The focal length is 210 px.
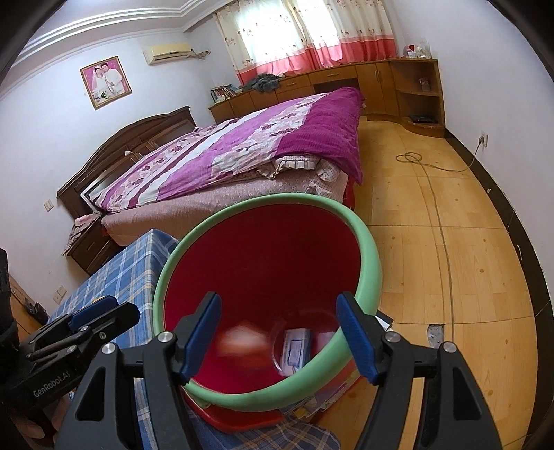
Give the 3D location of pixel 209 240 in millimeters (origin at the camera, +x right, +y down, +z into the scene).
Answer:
(-94, -1, 283)

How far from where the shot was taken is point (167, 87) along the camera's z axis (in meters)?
2.07

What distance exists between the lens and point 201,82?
8.547 ft

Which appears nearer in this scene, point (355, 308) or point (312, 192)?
point (355, 308)

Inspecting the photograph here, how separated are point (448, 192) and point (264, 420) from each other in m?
1.36

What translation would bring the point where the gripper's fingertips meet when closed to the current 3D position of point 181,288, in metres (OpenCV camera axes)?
(-0.126, 0.025, 0.121)

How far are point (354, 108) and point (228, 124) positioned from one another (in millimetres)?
1380

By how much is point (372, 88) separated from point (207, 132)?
198.3cm

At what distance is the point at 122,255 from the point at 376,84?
8.974ft

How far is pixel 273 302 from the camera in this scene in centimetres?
36.6

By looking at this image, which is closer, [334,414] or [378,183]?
[334,414]

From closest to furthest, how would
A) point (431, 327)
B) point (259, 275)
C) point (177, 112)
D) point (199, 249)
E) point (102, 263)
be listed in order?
1. point (199, 249)
2. point (259, 275)
3. point (431, 327)
4. point (102, 263)
5. point (177, 112)

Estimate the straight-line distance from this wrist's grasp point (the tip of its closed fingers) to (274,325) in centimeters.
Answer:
26.0

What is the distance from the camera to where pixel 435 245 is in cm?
75.2

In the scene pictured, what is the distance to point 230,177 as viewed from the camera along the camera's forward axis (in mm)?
684

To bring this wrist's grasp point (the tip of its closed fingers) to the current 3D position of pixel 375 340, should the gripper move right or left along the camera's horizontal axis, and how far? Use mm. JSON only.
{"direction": "right", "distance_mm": 38}

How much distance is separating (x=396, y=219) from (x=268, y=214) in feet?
2.93

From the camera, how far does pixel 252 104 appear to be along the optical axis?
2607mm

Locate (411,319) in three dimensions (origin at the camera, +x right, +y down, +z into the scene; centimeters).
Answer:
(45.7, 27.1, 59.1)

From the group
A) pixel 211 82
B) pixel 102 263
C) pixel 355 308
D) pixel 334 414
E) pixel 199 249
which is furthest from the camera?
pixel 211 82

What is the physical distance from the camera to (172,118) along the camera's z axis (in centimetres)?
221.3

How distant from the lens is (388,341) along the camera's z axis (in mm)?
69

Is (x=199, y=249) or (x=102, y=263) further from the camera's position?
(x=102, y=263)

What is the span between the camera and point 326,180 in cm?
52.5

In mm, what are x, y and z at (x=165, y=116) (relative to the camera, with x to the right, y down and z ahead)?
(-1444, -1591, 2107)

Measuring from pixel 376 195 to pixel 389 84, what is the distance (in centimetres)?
168.8

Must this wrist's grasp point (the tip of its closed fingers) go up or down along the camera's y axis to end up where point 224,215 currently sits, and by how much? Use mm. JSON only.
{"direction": "up", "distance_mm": 71}
